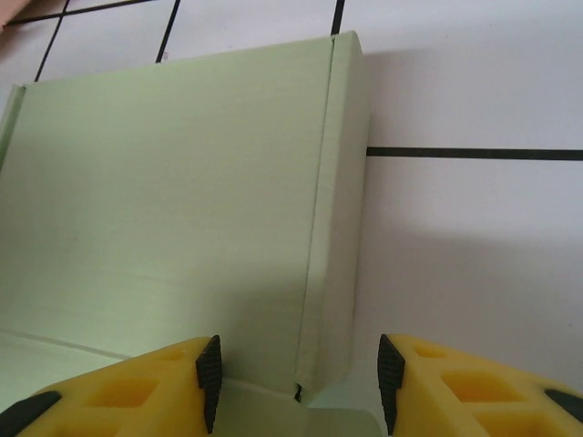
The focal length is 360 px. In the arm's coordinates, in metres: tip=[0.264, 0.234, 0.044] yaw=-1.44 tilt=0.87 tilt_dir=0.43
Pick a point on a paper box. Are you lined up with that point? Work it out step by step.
Paper box: at (180, 196)
Spot straight below the gripper: (299, 355)
Gap right in the image ~ -0.036 m
Gap up in the image ~ 0.047 m
Image right, in the arm's axes = (cos(yaw), sin(yaw)) = (cos(-1.44), sin(-1.44)) = (0.130, -0.991)
Image up, in the arm's axes = (-sin(yaw), cos(yaw)) = (0.991, 0.130)
Move = gap right * image right + gap up * image up = -0.036 * (0.130, -0.991) + 0.047 * (0.991, 0.130) = (0.042, 0.042) m
New position = tip + move = (0.264, 0.234) + (0.042, 0.042) = (0.306, 0.276) m
Distance to move = sqrt(0.042**2 + 0.042**2) = 0.059 m
Lined up (within 0.02 m)? 0.059 >= 0.02, so no
